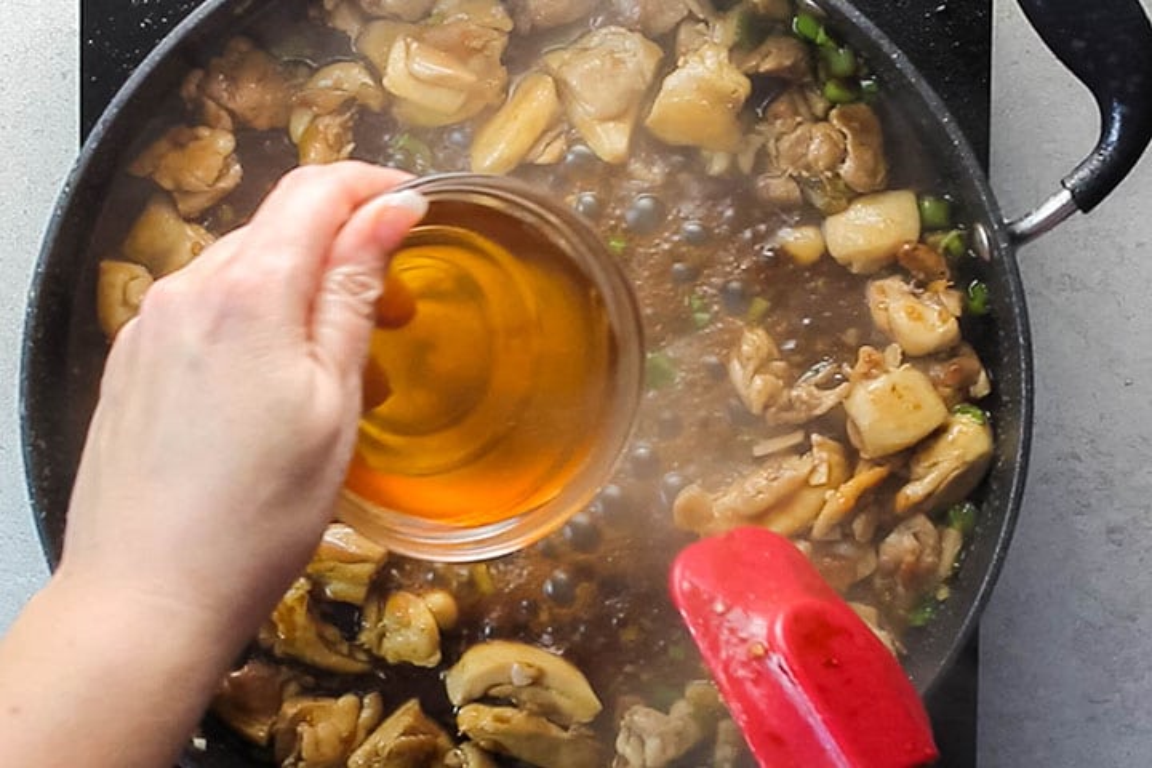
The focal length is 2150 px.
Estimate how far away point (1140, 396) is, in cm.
67.5
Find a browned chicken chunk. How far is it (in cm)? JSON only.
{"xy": [244, 88], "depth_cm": 63.5}
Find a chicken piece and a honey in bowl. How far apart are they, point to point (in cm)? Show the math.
Chicken piece: pixel (768, 493), depth ~ 63.4 cm
Honey in bowl: pixel (493, 375), depth ~ 57.9 cm
Gap across the image ~ 8.6 cm
Depth gap = 63.4 - 57.9 = 5.5 cm
Straight-line distance = sqrt(gap across the image**2 + depth gap**2) = sqrt(8.6**2 + 5.5**2) = 10.2 cm
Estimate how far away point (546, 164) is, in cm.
63.9
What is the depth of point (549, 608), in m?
0.645
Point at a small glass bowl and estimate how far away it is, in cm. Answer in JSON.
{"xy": [616, 378], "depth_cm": 58.3}
